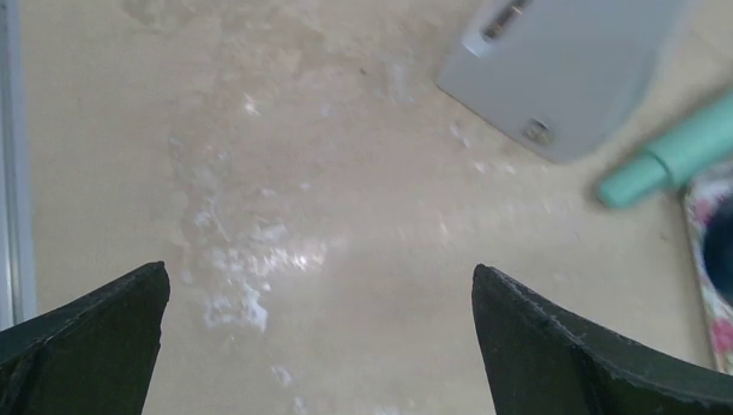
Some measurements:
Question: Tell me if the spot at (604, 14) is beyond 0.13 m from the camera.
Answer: Yes.

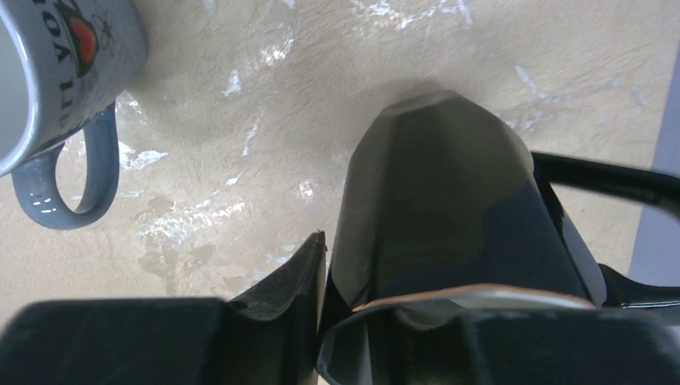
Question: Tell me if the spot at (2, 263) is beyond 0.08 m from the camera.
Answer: Yes.

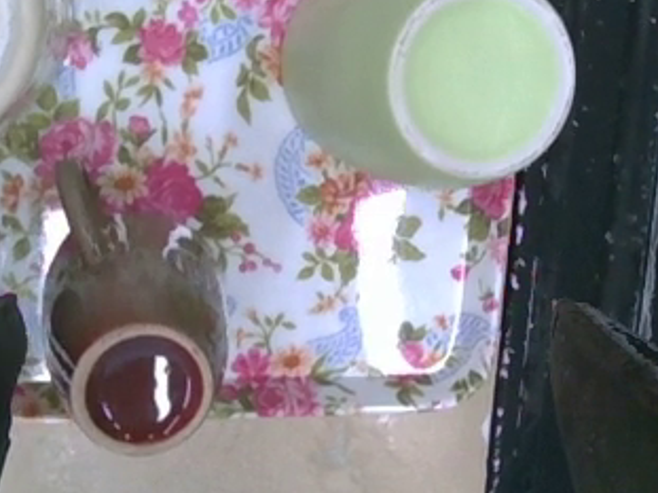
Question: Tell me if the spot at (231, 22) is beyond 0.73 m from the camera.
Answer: No.

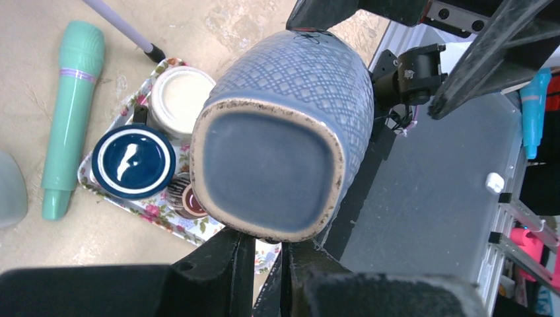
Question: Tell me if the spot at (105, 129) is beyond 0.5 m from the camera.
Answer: No.

